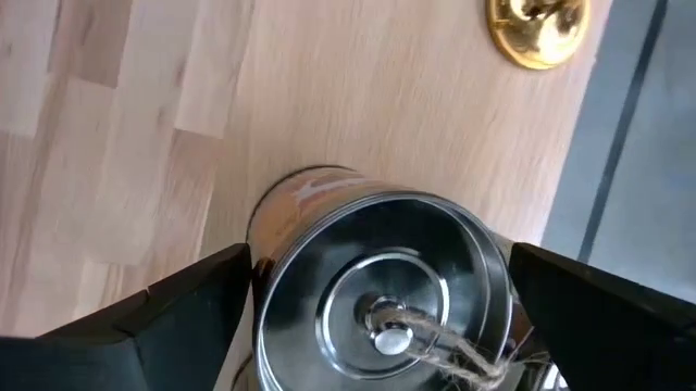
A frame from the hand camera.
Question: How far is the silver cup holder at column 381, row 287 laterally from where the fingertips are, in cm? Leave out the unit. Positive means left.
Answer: 0.3

